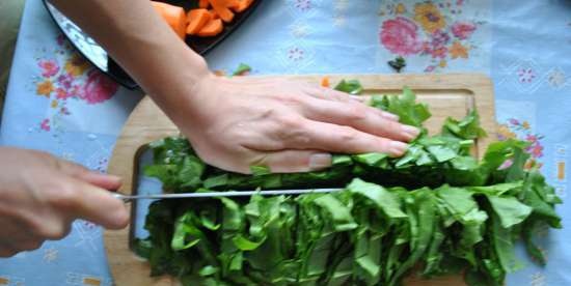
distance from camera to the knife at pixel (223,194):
64.6 cm
